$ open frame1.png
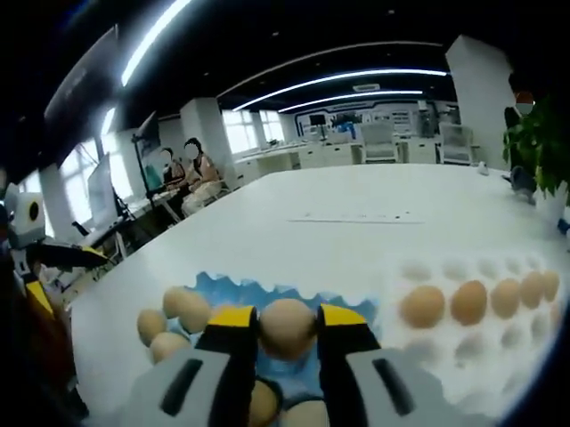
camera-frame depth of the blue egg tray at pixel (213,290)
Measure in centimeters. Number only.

22.3

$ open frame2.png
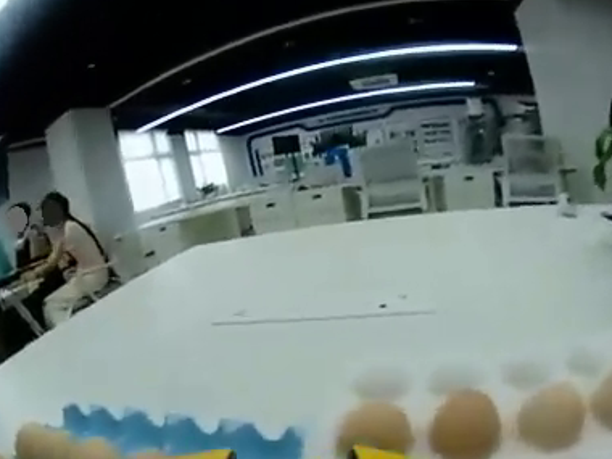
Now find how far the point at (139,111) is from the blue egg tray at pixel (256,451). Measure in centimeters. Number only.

580.6

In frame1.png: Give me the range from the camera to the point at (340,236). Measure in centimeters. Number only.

32.0

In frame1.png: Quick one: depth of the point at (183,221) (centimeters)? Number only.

61.7

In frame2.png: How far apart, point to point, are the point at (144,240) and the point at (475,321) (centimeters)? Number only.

343.1

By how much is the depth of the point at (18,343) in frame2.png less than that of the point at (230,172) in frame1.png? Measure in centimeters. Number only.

202.1

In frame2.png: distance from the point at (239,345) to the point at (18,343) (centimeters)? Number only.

206.4

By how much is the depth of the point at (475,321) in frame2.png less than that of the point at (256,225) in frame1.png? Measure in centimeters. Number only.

13.0

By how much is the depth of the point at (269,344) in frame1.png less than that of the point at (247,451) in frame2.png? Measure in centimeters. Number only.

8.6

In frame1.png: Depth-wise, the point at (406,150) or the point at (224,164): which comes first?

point at (406,150)

